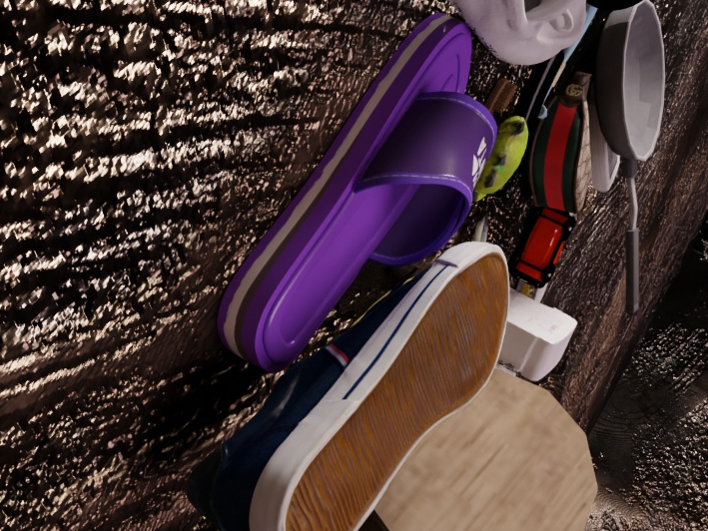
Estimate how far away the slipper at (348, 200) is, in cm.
58.8
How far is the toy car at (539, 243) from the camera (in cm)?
108.1
